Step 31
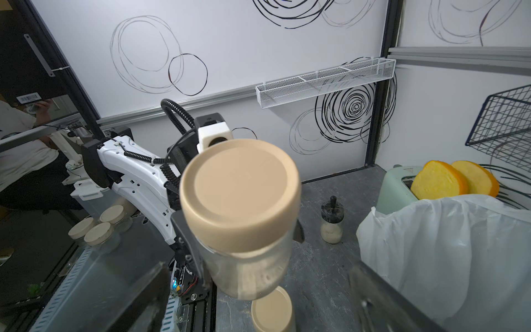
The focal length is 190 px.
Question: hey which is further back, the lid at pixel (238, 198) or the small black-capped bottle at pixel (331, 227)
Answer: The small black-capped bottle lies farther out.

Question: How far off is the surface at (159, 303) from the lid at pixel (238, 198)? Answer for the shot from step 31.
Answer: It's about 59 mm.

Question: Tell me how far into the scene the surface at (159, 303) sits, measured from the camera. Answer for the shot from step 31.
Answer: The surface at (159, 303) sits about 85 mm away.

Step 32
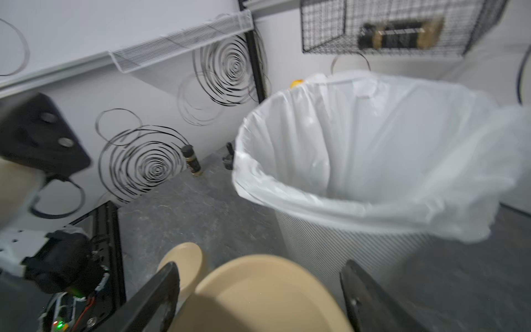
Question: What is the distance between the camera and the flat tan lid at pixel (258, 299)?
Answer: 92 mm or so.

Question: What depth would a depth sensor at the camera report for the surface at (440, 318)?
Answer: About 283 mm.

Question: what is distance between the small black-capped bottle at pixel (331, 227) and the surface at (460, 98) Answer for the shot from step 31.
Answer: My estimate is 470 mm.

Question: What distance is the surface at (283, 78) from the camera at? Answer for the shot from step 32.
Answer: 765 mm from the camera.

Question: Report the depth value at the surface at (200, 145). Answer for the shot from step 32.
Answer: Maybe 806 mm.

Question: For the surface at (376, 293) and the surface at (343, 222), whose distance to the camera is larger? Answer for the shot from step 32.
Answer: The farther one is the surface at (343, 222).

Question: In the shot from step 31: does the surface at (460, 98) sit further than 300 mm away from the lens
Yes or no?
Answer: yes

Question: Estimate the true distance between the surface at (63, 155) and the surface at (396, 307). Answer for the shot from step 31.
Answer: Straight line: 1877 mm.

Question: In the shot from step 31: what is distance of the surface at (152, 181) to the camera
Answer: Roughly 372 mm from the viewpoint.

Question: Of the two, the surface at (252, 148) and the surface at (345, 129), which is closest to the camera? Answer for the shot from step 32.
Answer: The surface at (252, 148) sits closer.

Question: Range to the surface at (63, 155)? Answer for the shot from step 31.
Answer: Estimated at 1290 mm.

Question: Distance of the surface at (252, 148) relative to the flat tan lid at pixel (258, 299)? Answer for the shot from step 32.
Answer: I get 161 mm.

